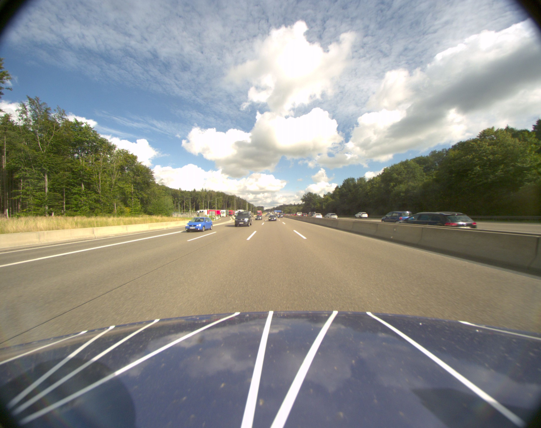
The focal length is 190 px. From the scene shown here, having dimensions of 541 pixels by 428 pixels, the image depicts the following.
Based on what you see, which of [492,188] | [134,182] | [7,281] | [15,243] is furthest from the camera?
[134,182]

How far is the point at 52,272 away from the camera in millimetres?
6098

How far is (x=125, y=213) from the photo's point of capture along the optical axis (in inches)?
1928

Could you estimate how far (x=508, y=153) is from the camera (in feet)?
95.0

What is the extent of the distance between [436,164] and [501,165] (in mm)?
49908

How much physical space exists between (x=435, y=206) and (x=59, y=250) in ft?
197

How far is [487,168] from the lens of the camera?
31259mm

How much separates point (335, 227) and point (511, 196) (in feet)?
97.8

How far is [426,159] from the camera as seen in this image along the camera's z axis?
3004 inches

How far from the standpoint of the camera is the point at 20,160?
36.9 meters

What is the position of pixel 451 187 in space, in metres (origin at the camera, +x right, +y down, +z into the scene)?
(36.33, -5.84, 38.35)

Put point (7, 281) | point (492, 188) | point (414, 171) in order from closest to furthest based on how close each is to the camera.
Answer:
point (7, 281) → point (492, 188) → point (414, 171)

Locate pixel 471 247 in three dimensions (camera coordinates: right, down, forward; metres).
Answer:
(6.36, 0.98, 6.04)

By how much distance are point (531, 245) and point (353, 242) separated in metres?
6.03

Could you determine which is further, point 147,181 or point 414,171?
point 147,181

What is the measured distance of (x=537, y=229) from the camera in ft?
48.4

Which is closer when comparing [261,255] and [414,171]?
[261,255]

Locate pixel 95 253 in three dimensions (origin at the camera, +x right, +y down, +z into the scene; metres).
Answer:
(-8.38, 1.79, 9.03)

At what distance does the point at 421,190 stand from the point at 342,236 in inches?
1650

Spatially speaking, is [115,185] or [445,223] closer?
[445,223]

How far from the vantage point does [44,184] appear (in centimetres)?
3682

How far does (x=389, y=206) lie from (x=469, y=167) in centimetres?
2566

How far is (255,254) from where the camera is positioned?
789 cm
